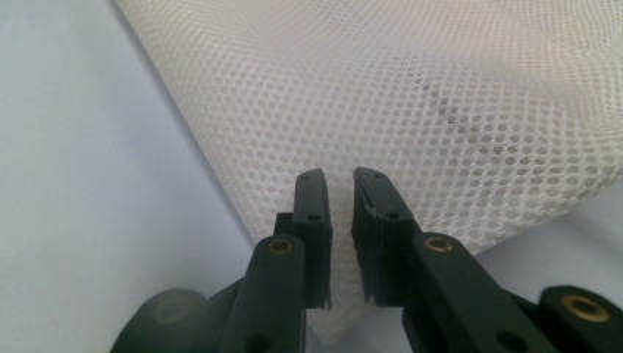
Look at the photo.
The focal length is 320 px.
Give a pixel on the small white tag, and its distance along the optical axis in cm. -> I don't see any small white tag in this image.
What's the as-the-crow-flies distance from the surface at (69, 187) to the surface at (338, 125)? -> 11.8 centimetres
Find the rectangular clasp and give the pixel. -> I can't answer that: there isn't a rectangular clasp in the photo.
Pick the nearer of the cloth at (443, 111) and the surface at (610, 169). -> the surface at (610, 169)
